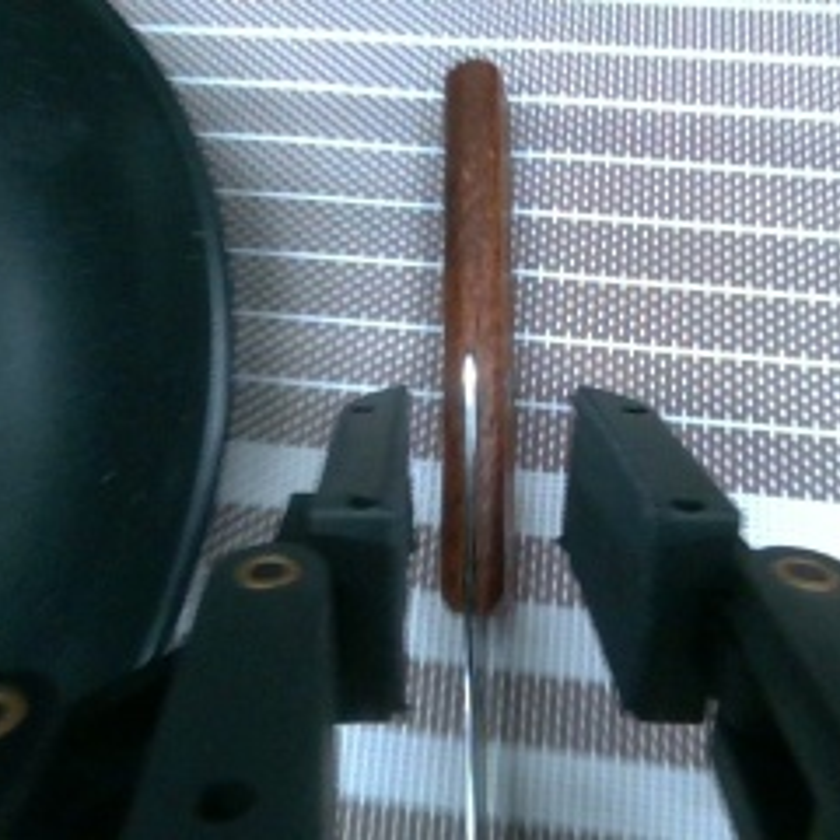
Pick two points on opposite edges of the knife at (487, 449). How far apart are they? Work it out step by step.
True size ≈ 1.0 cm
Endpoints: (442, 449), (512, 449)
Size in pixels = 512 - 442 = 70 px
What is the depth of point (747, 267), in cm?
13.9
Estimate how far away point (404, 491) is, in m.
0.080
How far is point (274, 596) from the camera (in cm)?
6.6
